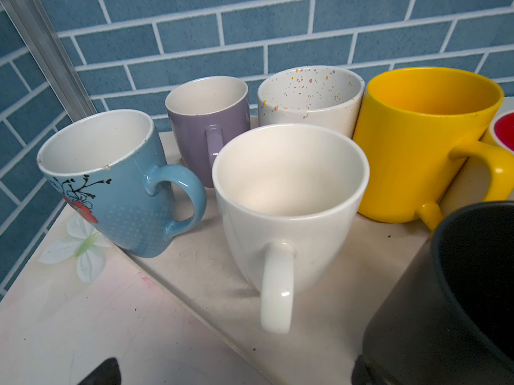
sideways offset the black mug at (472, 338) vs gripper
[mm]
73 millimeters to the right.

